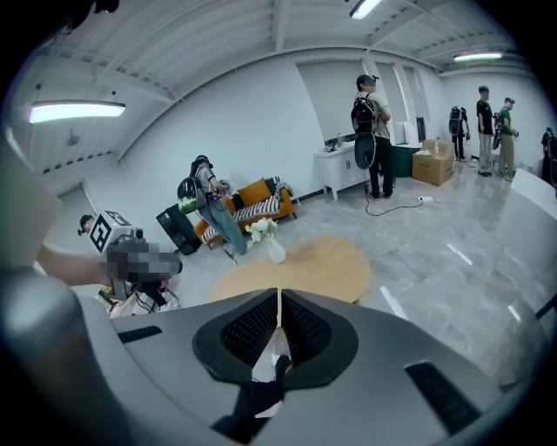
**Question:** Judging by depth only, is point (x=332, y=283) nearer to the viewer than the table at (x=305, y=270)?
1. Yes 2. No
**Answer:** 1.

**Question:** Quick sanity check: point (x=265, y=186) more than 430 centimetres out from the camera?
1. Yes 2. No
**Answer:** 2.

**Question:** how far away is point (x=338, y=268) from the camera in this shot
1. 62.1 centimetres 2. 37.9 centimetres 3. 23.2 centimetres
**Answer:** 1.

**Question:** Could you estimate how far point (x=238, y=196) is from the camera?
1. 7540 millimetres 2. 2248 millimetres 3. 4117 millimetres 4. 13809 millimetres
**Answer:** 2.

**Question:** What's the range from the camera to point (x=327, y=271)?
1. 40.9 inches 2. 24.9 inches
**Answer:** 2.

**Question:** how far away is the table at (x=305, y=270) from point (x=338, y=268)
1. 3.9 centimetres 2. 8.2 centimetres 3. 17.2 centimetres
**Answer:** 3.

